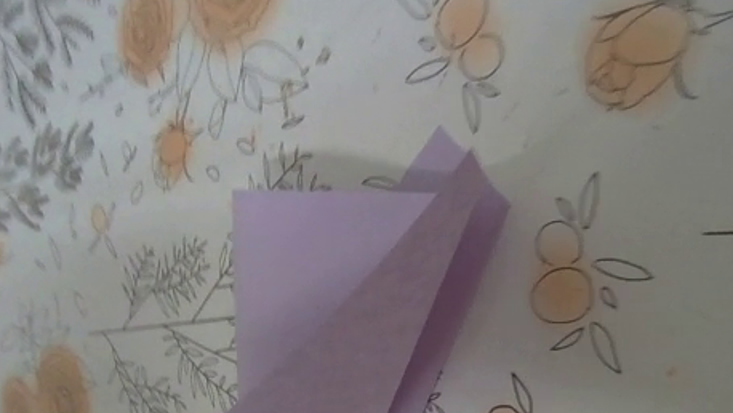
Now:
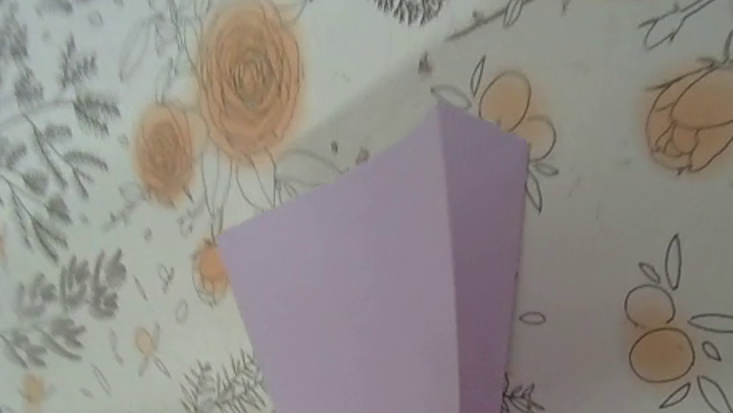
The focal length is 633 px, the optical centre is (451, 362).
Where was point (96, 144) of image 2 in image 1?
[87, 11]
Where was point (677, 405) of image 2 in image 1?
[568, 349]
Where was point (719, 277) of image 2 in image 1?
[628, 222]
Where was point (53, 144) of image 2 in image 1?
[48, 6]
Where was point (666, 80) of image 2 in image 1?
[614, 11]
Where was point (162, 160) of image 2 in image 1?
[144, 36]
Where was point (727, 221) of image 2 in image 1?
[645, 165]
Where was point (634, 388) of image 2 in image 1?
[531, 326]
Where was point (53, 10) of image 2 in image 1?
out of view
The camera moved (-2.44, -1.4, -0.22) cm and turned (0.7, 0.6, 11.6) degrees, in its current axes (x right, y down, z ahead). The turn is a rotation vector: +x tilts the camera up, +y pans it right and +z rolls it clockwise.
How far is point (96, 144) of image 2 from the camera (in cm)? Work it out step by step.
In image 1: (87, 11)
Lens distortion: small
Without the rotation = (87, 11) rotated by (-0.7, -0.6, -11.6) degrees = (18, 100)
Disparity in x = 18 - 96 = -78 px
Pixels from centre = 18 - 451 = -433 px
Depth = (focal length * move right - pixels from centre * move ahead) / disparity = (633 * (-2.44) - (-433) * (-0.22)) / (-78) = (-1544.52 - 95.26) / (-78) = -1639.78 / (-78) = 21.0 cm
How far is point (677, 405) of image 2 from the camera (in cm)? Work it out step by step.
In image 1: (568, 349)
Lens distortion: small
Without the rotation = (568, 349) rotated by (-0.7, -0.6, -11.6) degrees = (557, 334)
Disparity in x = 557 - 677 = -120 px
Pixels from centre = 557 - 451 = 106 px
Depth = (focal length * move right - pixels from centre * move ahead) / disparity = (633 * (-2.44) - 106 * (-0.22)) / (-120) = (-1544.52 - (-23.32)) / (-120) = -1521.2 / (-120) = 12.7 cm
